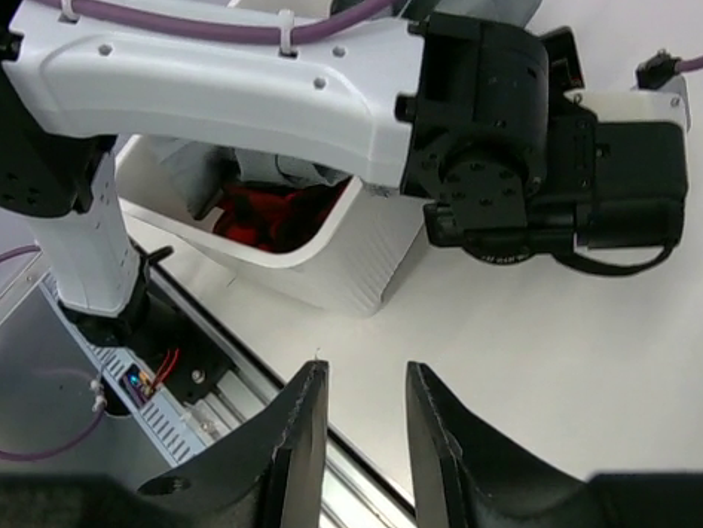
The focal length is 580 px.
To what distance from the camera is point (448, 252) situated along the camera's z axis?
0.579 meters

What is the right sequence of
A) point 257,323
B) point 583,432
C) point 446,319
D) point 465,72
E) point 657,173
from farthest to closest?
point 257,323, point 446,319, point 583,432, point 657,173, point 465,72

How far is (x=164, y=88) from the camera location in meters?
0.265

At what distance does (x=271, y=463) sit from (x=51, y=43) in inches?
9.54

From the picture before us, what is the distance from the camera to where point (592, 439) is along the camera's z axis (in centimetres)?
44.4

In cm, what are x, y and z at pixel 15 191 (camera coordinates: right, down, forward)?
(-18.3, -3.9, 32.5)

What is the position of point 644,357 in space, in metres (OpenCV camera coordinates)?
(0.238, 0.076, 0.459)

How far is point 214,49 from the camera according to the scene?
0.261 metres

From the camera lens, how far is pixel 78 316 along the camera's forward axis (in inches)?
21.44

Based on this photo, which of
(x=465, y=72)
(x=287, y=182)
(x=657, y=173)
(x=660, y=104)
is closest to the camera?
(x=465, y=72)

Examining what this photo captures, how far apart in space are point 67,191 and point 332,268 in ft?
0.649

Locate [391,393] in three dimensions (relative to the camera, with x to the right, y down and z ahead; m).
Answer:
(0.037, 0.119, 0.530)

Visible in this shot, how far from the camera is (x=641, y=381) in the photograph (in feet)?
1.481

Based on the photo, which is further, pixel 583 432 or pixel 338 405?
pixel 338 405

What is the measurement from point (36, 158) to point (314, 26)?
156mm

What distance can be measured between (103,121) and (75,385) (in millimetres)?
501

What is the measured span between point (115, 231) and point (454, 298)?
0.989 ft

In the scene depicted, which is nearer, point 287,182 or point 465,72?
point 465,72

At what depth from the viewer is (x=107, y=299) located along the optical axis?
0.517 metres

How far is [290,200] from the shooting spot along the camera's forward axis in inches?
20.36

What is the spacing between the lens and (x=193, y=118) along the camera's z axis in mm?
277

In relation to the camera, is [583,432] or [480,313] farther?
[480,313]

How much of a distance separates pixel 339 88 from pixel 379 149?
0.103 ft
